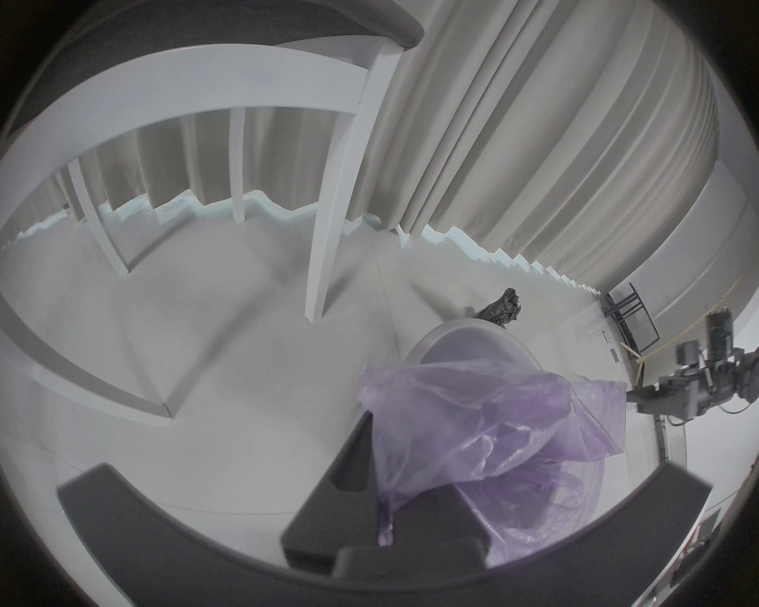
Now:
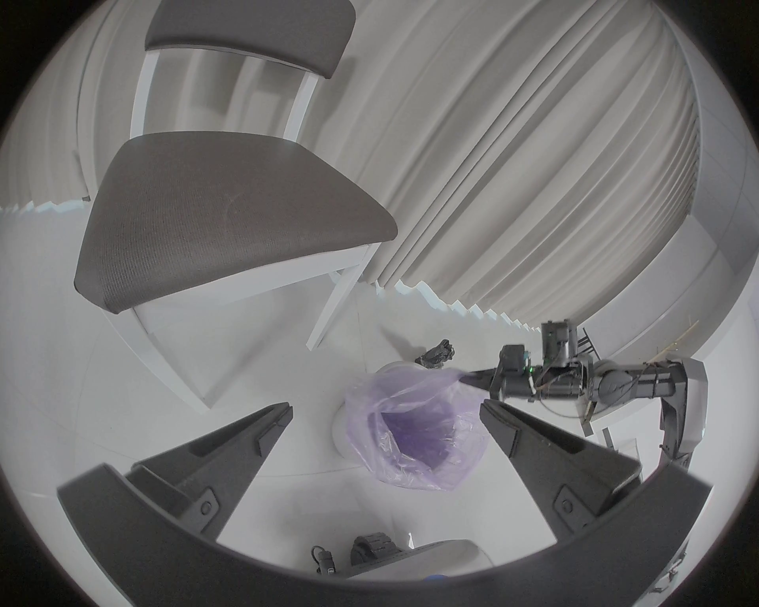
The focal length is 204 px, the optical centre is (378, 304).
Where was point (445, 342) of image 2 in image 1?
[509, 293]
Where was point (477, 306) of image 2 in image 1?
[522, 257]
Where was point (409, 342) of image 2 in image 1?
[452, 302]
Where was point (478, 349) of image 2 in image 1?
[532, 307]
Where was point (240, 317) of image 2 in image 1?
[213, 288]
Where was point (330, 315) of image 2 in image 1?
[324, 254]
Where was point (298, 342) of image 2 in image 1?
[294, 313]
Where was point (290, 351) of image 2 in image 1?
[282, 327]
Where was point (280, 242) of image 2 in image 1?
out of view
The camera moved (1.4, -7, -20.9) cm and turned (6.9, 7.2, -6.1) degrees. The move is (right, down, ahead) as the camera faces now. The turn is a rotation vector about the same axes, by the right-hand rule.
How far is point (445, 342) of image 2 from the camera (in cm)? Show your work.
Same point in image 1: (509, 293)
Lens distortion: too large to triangulate
Estimated depth ≈ 63.7 cm
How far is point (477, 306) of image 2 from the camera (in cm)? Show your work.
Same point in image 1: (522, 257)
Lens distortion: too large to triangulate
Estimated depth ≈ 127.9 cm
